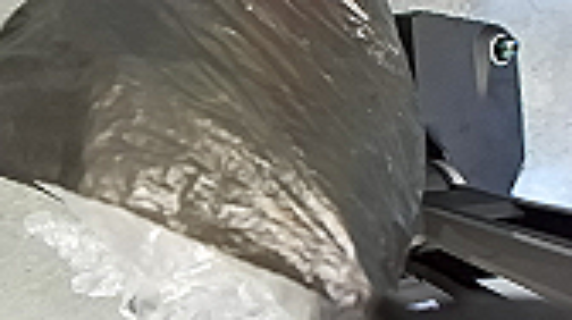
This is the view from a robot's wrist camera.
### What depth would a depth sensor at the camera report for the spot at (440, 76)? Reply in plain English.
The depth of the spot at (440, 76) is 51.3 centimetres.

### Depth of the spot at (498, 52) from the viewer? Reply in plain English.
In this image, the depth of the spot at (498, 52) is roughly 53.4 centimetres.

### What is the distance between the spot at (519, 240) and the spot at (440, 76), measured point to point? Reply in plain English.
The estimated distance from the spot at (440, 76) to the spot at (519, 240) is 37.1 centimetres.

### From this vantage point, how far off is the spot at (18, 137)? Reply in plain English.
The camera sees the spot at (18, 137) at a depth of 14.0 centimetres.

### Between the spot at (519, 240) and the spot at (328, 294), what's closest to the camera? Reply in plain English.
Comparing the spot at (519, 240) with the spot at (328, 294), the nearer to the camera is the spot at (328, 294).

